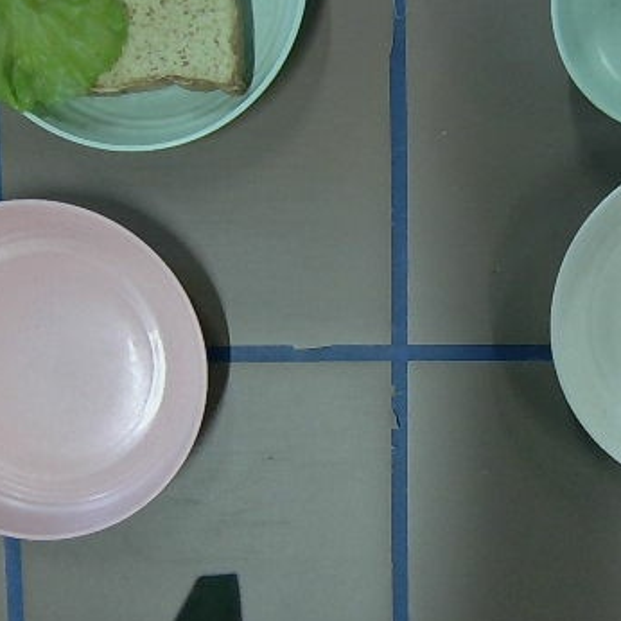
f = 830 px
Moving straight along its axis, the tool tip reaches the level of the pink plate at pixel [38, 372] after 343 mm.
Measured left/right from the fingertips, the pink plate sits 247 mm left.
